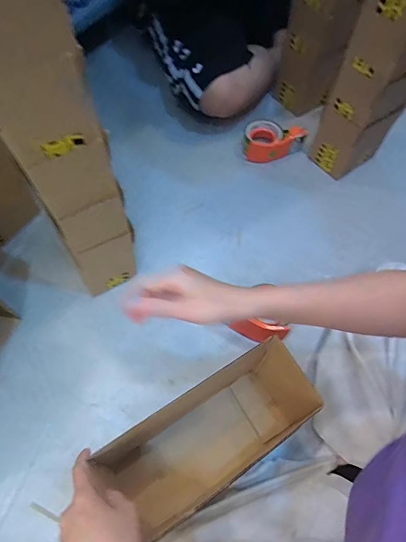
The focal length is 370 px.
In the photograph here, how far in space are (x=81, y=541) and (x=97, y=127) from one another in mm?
431

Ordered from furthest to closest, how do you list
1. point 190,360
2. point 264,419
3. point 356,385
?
point 190,360, point 356,385, point 264,419

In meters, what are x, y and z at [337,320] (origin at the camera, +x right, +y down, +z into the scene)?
(0.148, 0.054, 0.406)

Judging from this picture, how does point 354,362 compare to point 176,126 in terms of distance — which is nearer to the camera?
point 354,362

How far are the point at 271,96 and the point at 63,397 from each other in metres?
0.907

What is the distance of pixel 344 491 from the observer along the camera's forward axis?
50.8cm

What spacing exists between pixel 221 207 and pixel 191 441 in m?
0.529

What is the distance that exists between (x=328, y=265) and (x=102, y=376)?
510 millimetres

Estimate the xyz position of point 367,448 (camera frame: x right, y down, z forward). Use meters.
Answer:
(0.235, 0.254, 0.521)

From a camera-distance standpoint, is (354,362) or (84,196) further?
(354,362)

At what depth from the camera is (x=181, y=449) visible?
51.4cm

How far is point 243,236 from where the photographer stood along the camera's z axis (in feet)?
2.732

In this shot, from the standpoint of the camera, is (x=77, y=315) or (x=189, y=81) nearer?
(x=77, y=315)

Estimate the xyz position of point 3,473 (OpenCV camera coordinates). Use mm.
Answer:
(-321, 327, 582)

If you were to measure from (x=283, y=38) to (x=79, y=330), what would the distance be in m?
0.848

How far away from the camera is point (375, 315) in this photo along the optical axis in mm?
393

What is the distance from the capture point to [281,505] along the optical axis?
0.506m

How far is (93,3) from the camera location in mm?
1049

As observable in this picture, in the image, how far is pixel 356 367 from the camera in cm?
60.4

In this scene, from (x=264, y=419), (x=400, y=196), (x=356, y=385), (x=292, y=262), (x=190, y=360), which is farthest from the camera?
(x=400, y=196)

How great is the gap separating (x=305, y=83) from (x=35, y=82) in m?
0.791

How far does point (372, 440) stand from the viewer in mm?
531

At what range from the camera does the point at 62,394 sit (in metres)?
0.644
